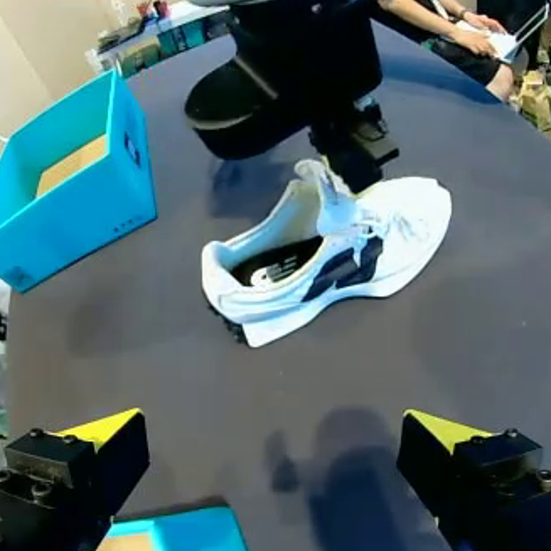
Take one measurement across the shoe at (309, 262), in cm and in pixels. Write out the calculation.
Physical span ≈ 24.1 cm
Edge pixels: (235, 330), (402, 178)
Span in the image = √((402 - 235)² + (330 - 178)²) = 226 px
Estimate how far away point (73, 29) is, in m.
1.69
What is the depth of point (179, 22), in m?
1.37
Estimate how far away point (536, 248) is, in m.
0.36
